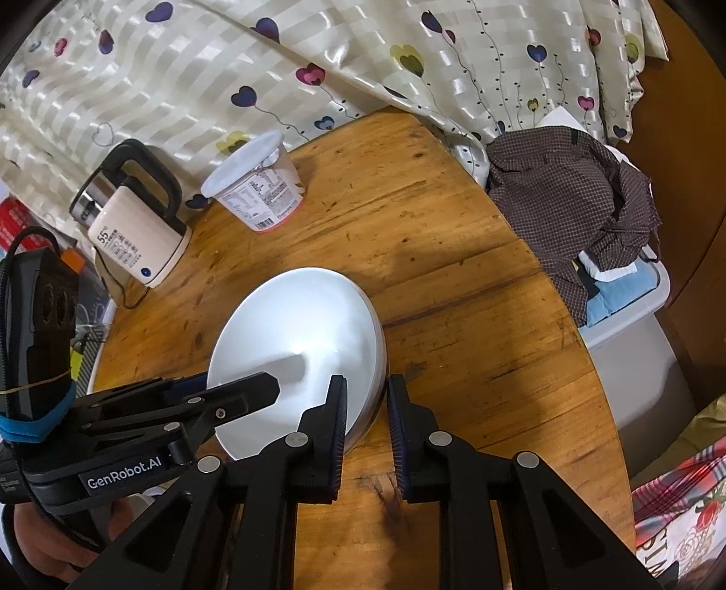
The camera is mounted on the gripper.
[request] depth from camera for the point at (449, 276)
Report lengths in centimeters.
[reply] 19.6
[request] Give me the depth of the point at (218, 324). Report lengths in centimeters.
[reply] 28.0
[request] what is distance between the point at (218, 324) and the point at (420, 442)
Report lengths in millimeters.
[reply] 268
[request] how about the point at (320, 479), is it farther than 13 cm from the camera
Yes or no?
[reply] no
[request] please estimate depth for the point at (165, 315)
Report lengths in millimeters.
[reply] 354
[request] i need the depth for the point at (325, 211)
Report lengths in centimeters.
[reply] 30.5
